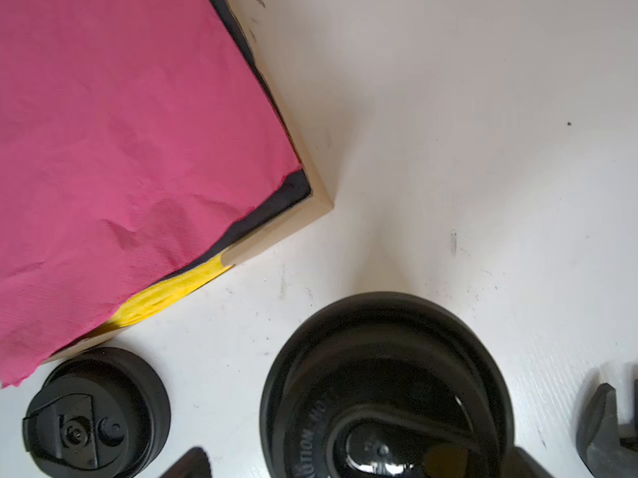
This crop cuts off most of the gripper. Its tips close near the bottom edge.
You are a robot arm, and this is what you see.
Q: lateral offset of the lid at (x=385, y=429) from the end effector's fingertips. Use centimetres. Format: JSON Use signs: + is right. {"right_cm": 1.1}
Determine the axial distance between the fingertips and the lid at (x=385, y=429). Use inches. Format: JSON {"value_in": 0.5}
